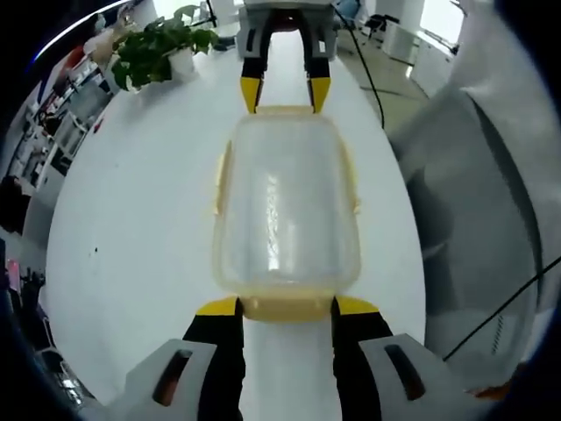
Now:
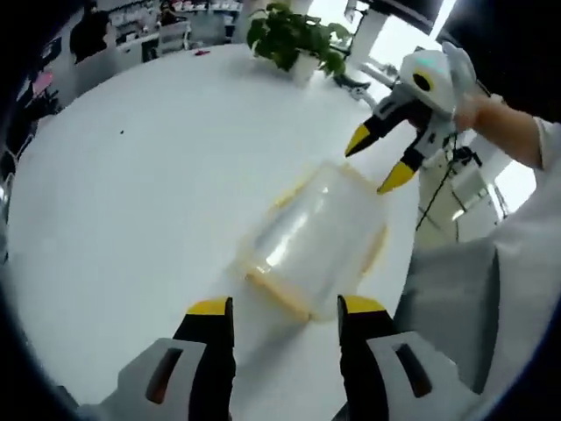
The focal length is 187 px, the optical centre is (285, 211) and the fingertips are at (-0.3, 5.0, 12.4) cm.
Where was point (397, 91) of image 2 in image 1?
[250, 16]
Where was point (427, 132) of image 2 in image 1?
[309, 35]
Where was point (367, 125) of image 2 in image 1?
[248, 74]
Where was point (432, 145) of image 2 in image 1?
[326, 42]
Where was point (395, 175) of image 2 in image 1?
[317, 89]
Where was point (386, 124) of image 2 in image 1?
[263, 57]
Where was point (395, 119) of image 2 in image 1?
[265, 44]
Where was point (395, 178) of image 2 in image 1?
[318, 91]
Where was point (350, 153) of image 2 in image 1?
[255, 108]
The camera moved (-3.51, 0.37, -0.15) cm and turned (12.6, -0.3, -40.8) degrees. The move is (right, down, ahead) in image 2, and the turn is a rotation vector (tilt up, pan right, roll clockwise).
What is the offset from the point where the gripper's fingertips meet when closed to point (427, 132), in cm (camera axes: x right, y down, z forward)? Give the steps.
Match in image 1: (309, 35)
Lens distortion: too large to triangulate
Depth ≈ 15.3 cm
Right of the camera ≈ 16.4 cm
Down from the camera ≈ -9.2 cm
From the fingertips = (right, down, depth) - fingertips = (16.4, -9.2, 15.3) - (-0.3, 5.0, 12.4) = (16.7, -14.2, 2.9) cm
Between the fingers? no
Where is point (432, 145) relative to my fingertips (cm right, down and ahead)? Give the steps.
Match in image 1: (326, 42)
Lens distortion: too large to triangulate
Depth ≈ 15.1 cm
Right of the camera ≈ 16.7 cm
Down from the camera ≈ -7.5 cm
From the fingertips = (right, down, depth) - fingertips = (16.7, -7.5, 15.1) - (-0.3, 5.0, 12.4) = (17.0, -12.5, 2.7) cm
Between the fingers? no
